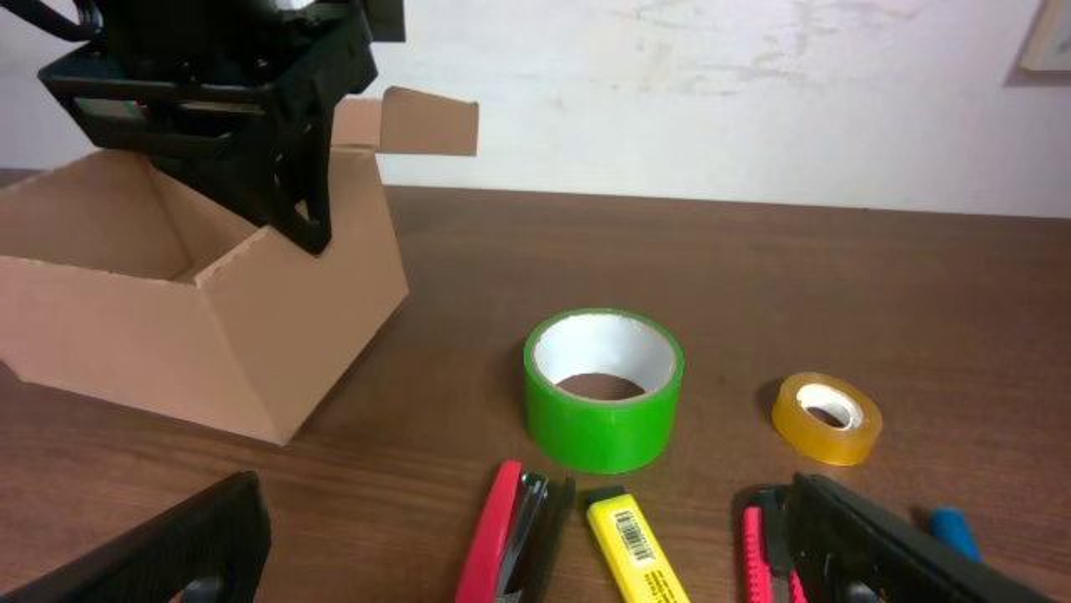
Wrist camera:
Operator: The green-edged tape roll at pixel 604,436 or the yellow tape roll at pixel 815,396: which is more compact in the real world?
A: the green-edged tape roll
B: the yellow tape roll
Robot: B
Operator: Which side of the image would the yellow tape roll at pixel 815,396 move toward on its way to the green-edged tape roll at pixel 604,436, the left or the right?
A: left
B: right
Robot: A
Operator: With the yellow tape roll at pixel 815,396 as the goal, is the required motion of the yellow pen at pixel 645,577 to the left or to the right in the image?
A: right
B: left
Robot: A
